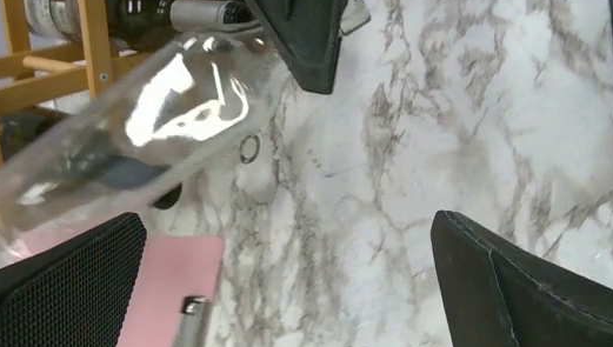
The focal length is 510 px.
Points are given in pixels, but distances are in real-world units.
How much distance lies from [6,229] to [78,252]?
0.166 meters

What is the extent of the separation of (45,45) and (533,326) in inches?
22.40

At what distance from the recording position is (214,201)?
0.531 metres

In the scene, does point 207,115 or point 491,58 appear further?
point 491,58

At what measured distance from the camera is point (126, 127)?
24.9 centimetres

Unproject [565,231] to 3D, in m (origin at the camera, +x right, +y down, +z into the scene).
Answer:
(0.200, 0.044, 0.390)

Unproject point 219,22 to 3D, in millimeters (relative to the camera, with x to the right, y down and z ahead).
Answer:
(-69, -120, 403)

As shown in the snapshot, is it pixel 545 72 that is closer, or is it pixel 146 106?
pixel 146 106

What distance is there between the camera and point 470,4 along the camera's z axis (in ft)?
1.683

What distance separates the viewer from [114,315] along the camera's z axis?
12.8 centimetres

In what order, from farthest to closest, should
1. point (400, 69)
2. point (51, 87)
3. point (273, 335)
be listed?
point (400, 69)
point (273, 335)
point (51, 87)

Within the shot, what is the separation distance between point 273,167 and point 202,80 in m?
0.274

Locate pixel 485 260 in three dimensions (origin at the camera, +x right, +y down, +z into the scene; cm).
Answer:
(3.8, 1.9, 10.9)

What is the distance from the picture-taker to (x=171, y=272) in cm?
51.2

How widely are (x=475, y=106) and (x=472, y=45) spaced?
0.229 feet

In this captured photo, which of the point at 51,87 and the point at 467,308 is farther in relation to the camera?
the point at 51,87

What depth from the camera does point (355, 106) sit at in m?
0.513

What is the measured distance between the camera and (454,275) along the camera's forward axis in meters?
0.131

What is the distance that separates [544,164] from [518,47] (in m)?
0.123

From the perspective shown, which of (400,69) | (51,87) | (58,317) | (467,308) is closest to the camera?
(58,317)

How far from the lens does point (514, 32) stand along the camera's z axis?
18.87 inches

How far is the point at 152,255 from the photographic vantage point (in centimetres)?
52.9

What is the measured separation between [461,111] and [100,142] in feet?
1.079
